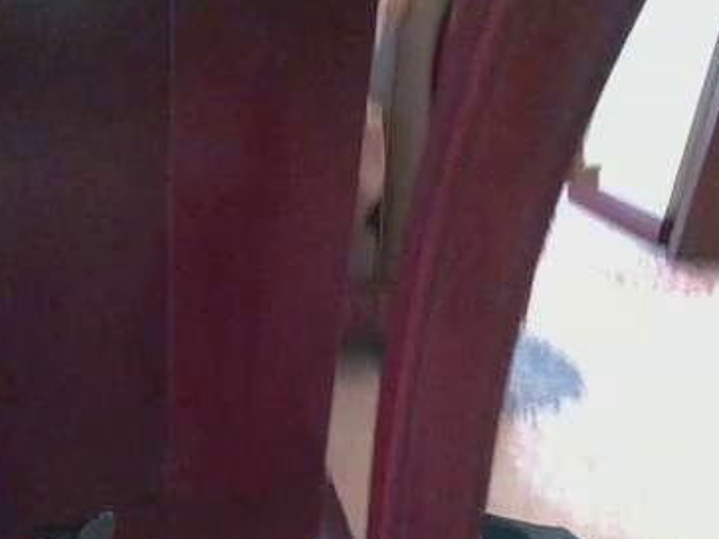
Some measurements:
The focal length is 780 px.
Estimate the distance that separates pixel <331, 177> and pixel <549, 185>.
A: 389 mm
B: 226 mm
A
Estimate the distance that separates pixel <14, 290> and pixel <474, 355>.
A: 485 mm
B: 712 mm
A
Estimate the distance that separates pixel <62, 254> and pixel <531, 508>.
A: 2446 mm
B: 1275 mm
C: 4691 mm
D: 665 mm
D
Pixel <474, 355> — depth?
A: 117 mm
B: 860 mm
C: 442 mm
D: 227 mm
C
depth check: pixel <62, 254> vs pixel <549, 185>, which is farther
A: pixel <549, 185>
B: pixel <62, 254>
B
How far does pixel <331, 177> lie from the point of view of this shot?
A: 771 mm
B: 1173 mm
A
